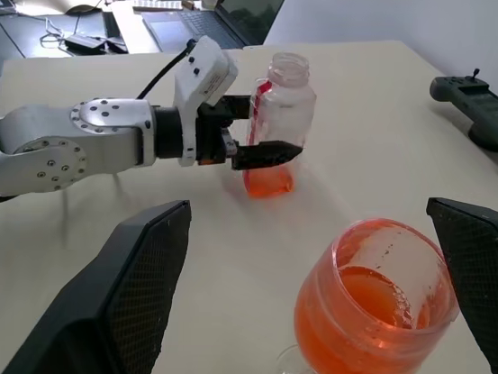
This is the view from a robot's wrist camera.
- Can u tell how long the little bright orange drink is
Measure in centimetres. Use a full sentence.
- The overall length of the little bright orange drink works out to 5.6 cm.
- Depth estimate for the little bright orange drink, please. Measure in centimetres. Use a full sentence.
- The scene depth at the little bright orange drink is 39.7 cm.
